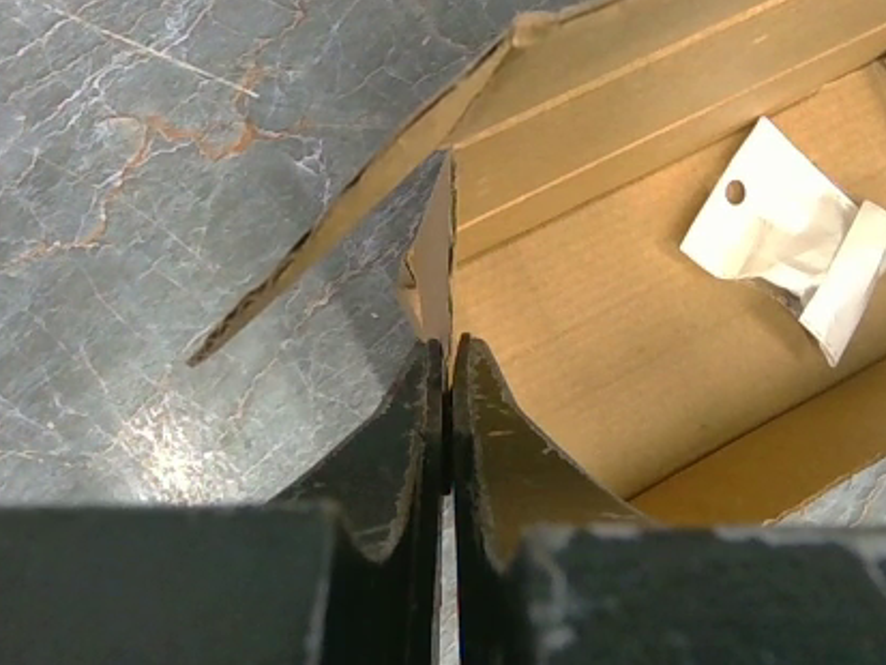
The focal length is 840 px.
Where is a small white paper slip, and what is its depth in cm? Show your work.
Position in the image: (775, 222)
Endpoints: (719, 181), (869, 296)
Apparent size = √((869 - 719)² + (296 - 181)²) = 189 px
Real size ≈ 5.7 cm
Distance = focal length × real size / apparent size = 840 × 5.7 / 189 = 25.3 cm
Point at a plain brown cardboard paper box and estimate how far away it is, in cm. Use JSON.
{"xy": [678, 402], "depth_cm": 25.1}
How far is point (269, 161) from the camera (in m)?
0.240
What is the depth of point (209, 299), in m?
0.236
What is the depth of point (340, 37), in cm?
24.6
